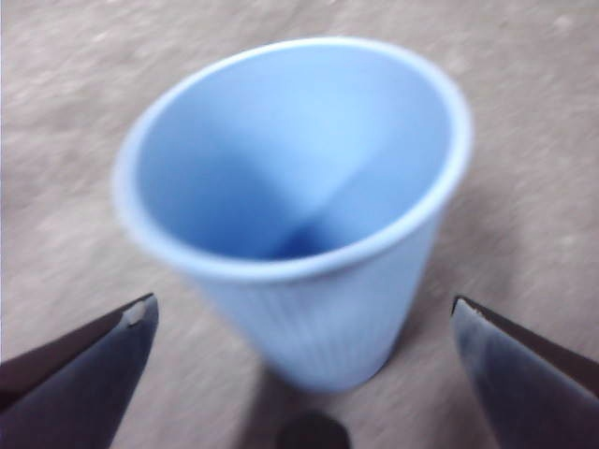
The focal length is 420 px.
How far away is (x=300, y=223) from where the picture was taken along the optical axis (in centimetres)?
17.6

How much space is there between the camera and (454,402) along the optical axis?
158 millimetres

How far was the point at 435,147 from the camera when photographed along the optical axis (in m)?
0.10

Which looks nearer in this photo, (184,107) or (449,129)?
(449,129)

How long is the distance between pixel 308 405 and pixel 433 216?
114 millimetres

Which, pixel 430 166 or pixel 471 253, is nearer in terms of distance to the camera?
pixel 430 166

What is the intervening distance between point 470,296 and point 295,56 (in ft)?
0.41

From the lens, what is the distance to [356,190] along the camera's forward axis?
0.15 meters

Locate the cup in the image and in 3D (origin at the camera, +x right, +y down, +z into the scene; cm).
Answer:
(299, 215), at (-0.3, -0.3, 17.3)

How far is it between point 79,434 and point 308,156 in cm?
10.4

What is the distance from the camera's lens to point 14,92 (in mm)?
362

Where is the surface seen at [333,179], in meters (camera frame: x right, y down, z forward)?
(0.010, -0.016, 0.156)

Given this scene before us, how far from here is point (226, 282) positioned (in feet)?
0.25

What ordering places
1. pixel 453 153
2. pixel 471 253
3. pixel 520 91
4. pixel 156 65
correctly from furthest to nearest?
pixel 156 65 > pixel 520 91 > pixel 471 253 > pixel 453 153

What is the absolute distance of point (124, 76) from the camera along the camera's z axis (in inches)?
13.74

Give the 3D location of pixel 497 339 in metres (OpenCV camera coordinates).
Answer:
(0.048, 0.029, 0.108)

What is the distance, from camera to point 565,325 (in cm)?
17.0

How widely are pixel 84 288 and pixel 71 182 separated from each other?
0.09m
